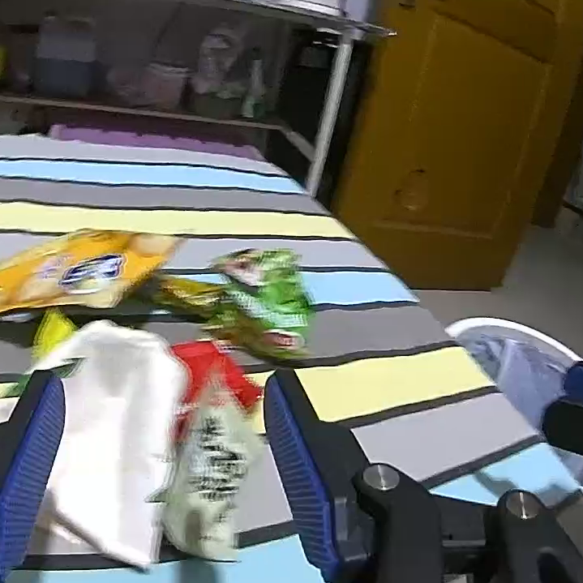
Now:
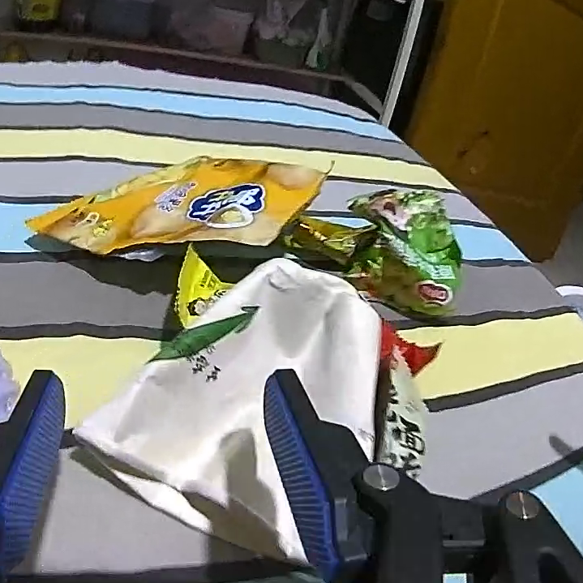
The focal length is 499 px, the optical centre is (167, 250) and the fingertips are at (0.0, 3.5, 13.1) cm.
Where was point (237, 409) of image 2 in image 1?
[72, 438]
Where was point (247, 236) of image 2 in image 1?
[96, 300]
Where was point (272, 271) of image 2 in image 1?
[93, 330]
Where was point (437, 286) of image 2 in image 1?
[283, 334]
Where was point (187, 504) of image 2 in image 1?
[56, 523]
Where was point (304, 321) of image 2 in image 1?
[118, 371]
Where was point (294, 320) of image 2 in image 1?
[111, 370]
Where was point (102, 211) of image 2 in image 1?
out of view
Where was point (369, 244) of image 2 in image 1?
[222, 299]
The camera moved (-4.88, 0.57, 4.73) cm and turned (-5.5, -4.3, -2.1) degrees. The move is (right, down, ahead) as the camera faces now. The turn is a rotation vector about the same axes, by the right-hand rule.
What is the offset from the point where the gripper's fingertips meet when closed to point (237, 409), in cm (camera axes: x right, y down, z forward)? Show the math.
In image 1: (72, 438)
Lens distortion: too large to triangulate
Depth: about 14.7 cm
Right of the camera: about 2.2 cm
Down from the camera: about 4.9 cm
From the fingertips = (right, down, depth) - fingertips = (2.2, 4.9, 14.7) - (0.0, 3.5, 13.1) = (2.2, 1.4, 1.6) cm
Is that point where the fingertips would close? maybe
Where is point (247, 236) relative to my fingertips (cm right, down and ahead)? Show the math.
In image 1: (96, 300)
Lens distortion: small
Without the rotation = (96, 300) rotated by (5.5, 4.3, 2.1) degrees = (133, 250)
Parallax in x = 133 - 247 = -114 px
Pixels from centre = 133 - 167 = -34 px
Depth = (focal length * move right - pixels from centre * move ahead) / parallax = (499 * (-4.88) - (-34) * 4.73) / (-114) = (-2435.12 - (-160.82)) / (-114) = -2274.3 / (-114) = 20.0 cm
Right of the camera = (x - centre x) * depth / focal length = (247 - 167) * 20.0 / 499 = 3.2 cm
Down from the camera = (y - centre y) * depth / focal length = (236 - 250) * 20.0 / 499 = -0.6 cm
From the fingertips = (right, down, depth) - fingertips = (3.2, -0.6, 20.0) - (0.0, 3.5, 13.1) = (3.2, -4.1, 6.9) cm
Is that point where the fingertips would close? no
